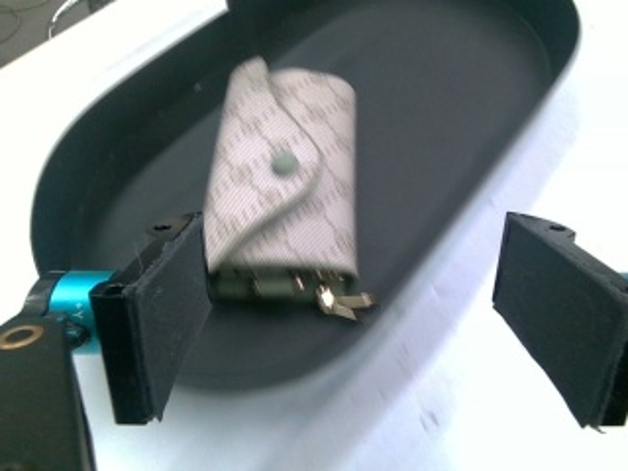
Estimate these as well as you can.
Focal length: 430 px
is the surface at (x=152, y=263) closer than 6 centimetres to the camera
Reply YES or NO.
NO.

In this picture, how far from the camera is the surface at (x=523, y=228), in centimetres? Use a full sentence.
The surface at (x=523, y=228) has a depth from the camera of 9.6 centimetres.

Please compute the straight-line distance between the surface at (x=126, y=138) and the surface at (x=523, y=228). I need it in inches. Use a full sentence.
A string stretched from the surface at (x=126, y=138) to the surface at (x=523, y=228) would measure 7.0 inches.

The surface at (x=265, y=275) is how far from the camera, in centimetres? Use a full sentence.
Seen from the camera, the surface at (x=265, y=275) lies at a depth of 16.2 centimetres.

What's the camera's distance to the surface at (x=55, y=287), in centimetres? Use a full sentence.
Along the camera's viewing axis, the surface at (x=55, y=287) is 7.9 centimetres out.

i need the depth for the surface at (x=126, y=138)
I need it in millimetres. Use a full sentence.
The camera sees the surface at (x=126, y=138) at a depth of 200 millimetres.

